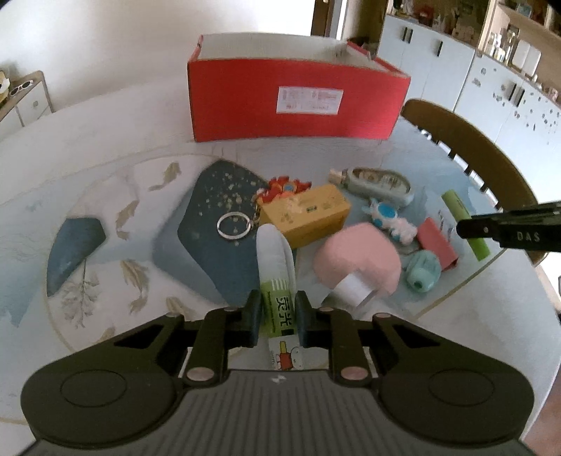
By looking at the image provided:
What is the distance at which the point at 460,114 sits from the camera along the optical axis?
4.752 feet

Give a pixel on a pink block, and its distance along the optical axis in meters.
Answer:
[358, 260], 0.190 meters

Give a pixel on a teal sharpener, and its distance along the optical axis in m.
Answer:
[423,272], 0.189 m

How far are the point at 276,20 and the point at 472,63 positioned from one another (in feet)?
4.605

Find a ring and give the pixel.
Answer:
[234, 226]

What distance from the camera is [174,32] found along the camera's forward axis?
31.80 inches

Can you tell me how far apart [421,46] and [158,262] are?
7.795ft

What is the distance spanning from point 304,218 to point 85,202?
0.236 metres

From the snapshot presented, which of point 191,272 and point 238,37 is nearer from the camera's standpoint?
point 191,272

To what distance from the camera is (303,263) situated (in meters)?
0.211

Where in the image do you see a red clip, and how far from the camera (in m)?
[438,242], 0.213 m

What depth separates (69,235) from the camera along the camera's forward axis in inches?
8.06

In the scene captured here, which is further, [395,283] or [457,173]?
[457,173]

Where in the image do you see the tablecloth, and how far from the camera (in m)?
(105, 210), 0.229 m

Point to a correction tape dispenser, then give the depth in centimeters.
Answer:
(379,182), 26.7 centimeters

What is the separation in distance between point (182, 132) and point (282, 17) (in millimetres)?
1065

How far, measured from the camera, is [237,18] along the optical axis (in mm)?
859

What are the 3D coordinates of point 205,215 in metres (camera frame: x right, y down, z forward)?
(-0.066, -0.017, 0.234)

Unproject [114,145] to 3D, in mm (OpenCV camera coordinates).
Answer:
(-228, -123, 301)

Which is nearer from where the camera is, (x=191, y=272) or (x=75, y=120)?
(x=191, y=272)

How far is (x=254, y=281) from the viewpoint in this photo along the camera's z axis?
0.197m

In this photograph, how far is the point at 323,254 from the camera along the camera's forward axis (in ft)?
0.659

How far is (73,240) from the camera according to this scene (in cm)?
20.2
